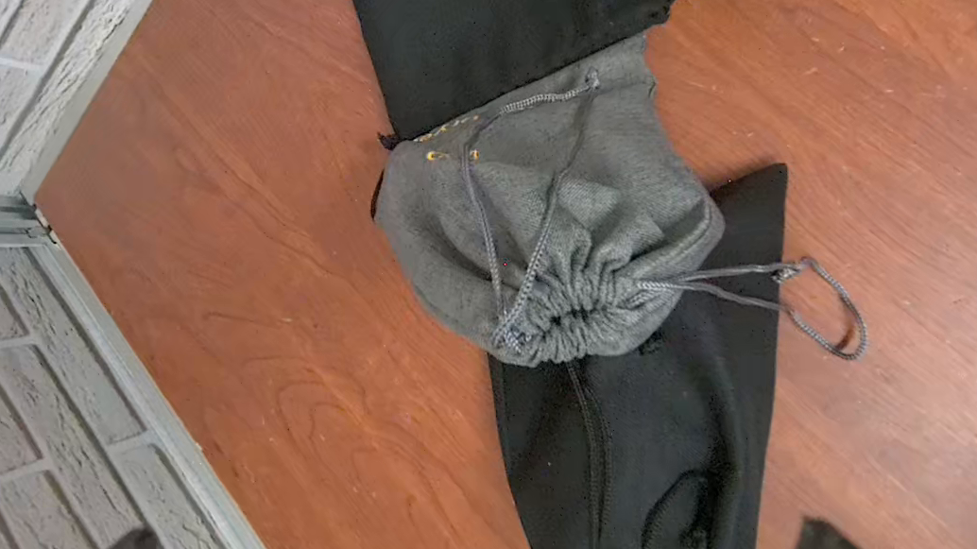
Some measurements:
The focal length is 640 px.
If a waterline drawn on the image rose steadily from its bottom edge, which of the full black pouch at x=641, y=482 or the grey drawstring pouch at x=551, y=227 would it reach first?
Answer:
The full black pouch
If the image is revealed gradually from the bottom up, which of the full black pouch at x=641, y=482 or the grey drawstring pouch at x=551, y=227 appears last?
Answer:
The grey drawstring pouch
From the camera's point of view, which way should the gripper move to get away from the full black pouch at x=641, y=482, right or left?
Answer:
Left
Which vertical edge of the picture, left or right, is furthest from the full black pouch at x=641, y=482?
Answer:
Left
